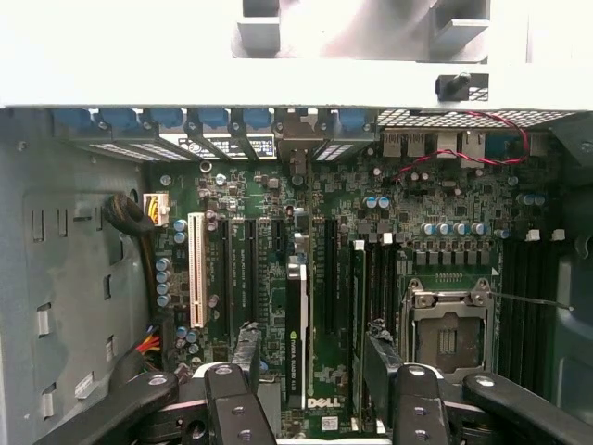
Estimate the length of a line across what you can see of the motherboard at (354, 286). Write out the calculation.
True span: about 27.2 cm
Opposite edges: (160, 306), (504, 272)
Apparent span = sqrt((504 - 160)^2 + (306 - 272)^2) = 346 px
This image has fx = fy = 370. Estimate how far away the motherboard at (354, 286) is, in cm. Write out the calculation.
Distance from the camera = focal length * true span / apparent span = 370 * 27.2 / 346 = 29.1 cm
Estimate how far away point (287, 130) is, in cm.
17.0
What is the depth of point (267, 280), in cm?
28.6
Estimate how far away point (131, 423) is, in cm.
8.0
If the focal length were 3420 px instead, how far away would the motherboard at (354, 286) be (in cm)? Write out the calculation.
Distance from the camera = focal length * true span / apparent span = 3420 * 27.2 / 346 = 268.9 cm
